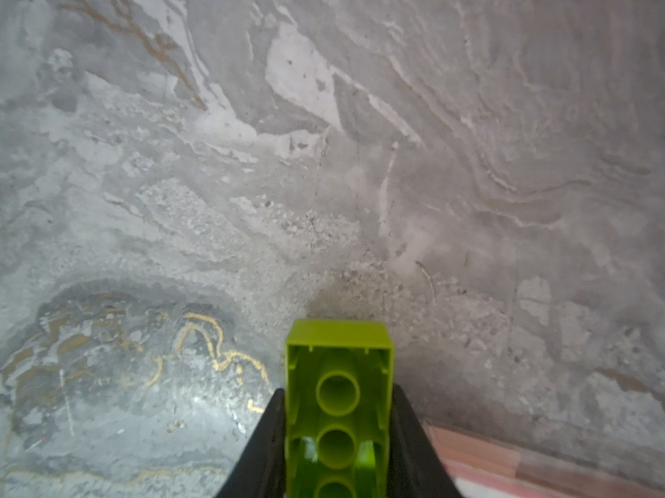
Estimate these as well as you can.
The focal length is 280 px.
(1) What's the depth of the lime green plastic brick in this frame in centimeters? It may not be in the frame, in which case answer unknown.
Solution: 8.0
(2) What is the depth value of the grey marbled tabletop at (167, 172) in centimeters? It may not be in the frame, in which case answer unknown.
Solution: 10.2
